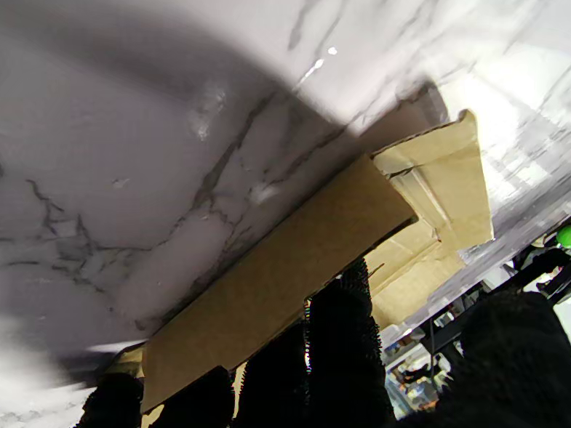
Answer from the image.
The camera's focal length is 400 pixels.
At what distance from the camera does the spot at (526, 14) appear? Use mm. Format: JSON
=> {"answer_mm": 119}
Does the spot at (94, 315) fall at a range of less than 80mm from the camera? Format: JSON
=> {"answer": false}
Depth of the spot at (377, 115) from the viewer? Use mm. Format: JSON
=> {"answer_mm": 114}
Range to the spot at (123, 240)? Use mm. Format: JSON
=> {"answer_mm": 92}
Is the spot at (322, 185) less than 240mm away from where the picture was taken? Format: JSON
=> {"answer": true}
